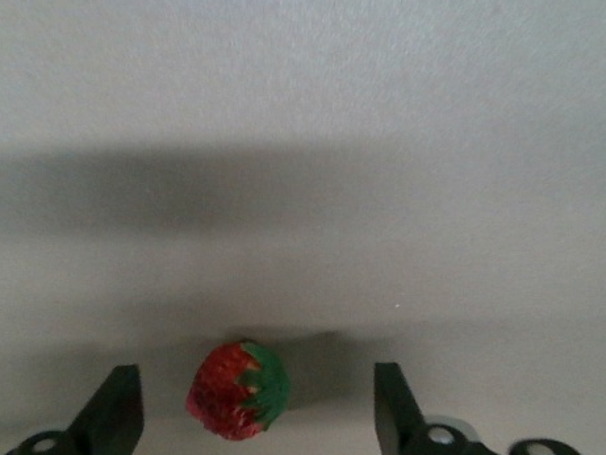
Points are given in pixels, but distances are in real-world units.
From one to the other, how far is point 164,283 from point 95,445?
6.2 centimetres

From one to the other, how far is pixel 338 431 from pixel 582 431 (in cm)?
9.1

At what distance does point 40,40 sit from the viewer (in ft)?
0.497

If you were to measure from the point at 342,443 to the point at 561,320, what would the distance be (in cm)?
9.0

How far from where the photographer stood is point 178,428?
0.183m

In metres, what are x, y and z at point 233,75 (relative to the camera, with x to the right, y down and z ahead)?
(-0.022, -0.047, 0.157)

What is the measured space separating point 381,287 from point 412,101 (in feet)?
0.203

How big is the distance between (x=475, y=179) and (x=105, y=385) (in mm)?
130

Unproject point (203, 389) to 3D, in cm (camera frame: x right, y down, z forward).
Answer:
(-3.1, 5.1, 15.9)

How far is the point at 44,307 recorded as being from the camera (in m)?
0.171

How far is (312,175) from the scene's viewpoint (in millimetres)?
165

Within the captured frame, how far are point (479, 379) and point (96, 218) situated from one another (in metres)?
0.144

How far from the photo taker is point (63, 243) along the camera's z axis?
0.167 m

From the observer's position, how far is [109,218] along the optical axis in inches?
6.50

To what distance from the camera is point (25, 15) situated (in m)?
0.150

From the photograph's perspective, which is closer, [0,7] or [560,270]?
[0,7]

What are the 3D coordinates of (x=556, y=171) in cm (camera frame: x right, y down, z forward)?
(8.4, -1.8, 16.8)

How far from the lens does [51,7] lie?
5.89 inches

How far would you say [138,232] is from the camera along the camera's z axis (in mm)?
167

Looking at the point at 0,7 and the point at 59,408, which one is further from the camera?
the point at 59,408
